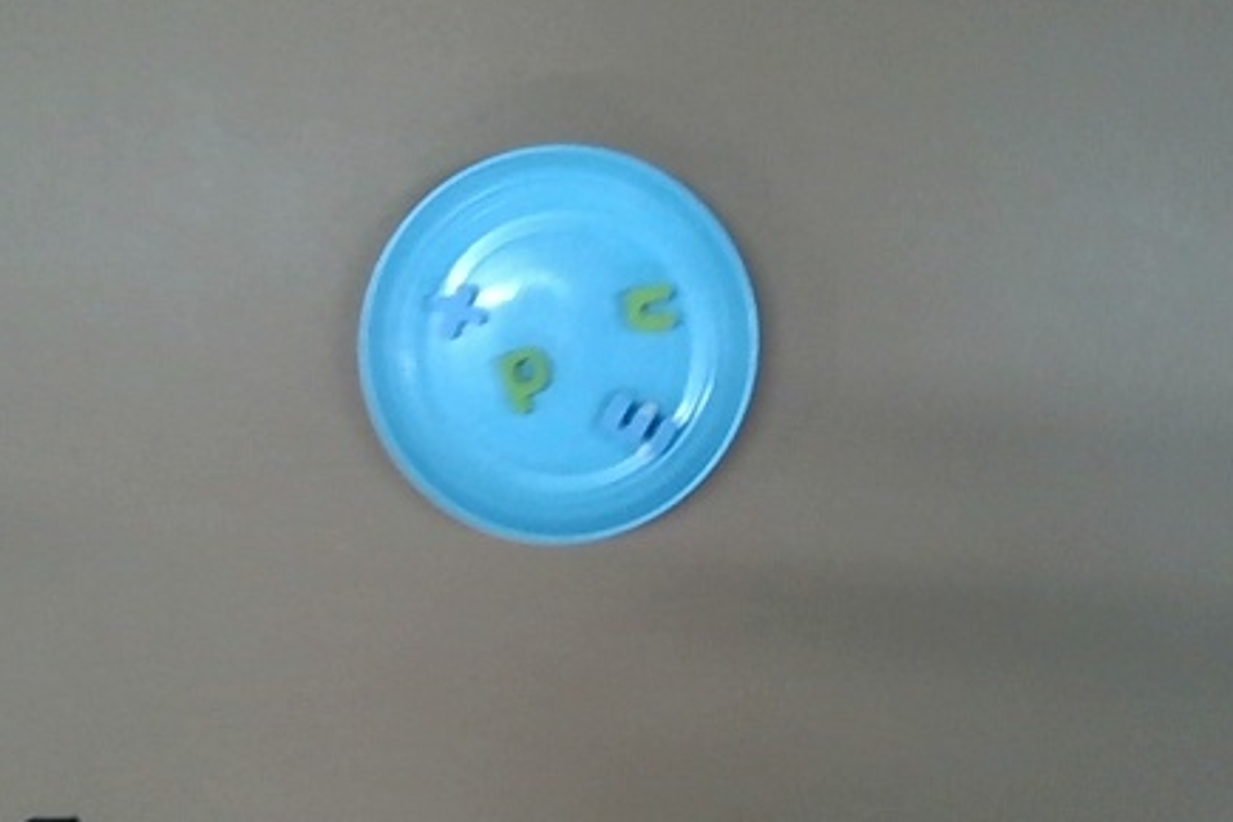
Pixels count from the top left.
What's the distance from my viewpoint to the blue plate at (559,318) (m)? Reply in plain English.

From the viewpoint of this photo, the blue plate at (559,318) is 0.57 m away.

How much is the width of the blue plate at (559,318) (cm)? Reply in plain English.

Edge to edge, the blue plate at (559,318) spans 20 cm.

